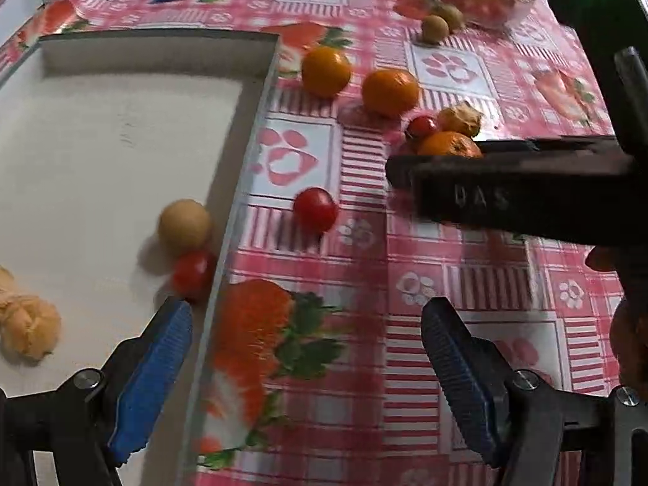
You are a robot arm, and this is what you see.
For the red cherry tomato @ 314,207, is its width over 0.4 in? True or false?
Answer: true
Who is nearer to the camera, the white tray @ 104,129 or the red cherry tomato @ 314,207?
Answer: The red cherry tomato.
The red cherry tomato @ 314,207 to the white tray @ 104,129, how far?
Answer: It's about 15.1 cm.
